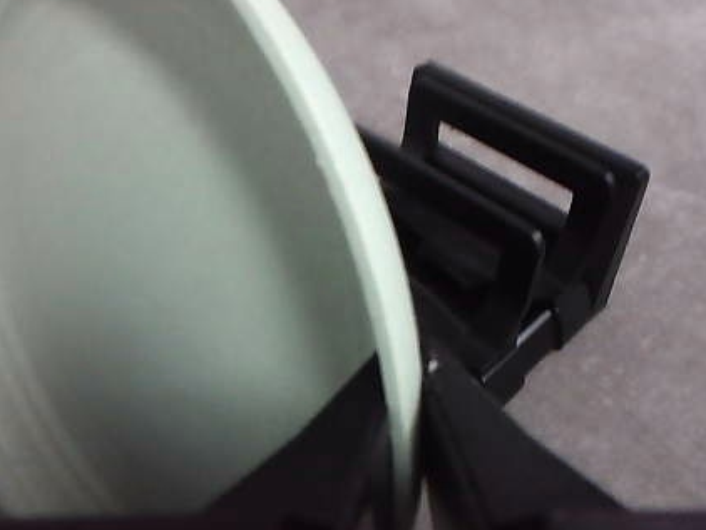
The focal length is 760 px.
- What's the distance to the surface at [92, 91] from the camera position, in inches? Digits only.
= 6.4
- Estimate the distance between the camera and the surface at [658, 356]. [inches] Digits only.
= 12.6
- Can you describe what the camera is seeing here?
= A large, pale green round item with a raised rim fills the left side of the view, very close to the camera. Behind it is a black object with upright, frame-like parts that have rounded corners. Dark, blurry shapes run along the bottom edge.
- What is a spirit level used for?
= A spirit level is used to check whether a surface is perfectly horizontal or vertical.
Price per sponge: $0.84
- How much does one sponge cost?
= One sponge costs $0.84.
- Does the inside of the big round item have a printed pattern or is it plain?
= It is plain, with no printed pattern on it.
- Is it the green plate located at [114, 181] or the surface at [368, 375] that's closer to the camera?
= surface at [368, 375]
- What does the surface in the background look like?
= It is a grey surface with a slightly mottled look.
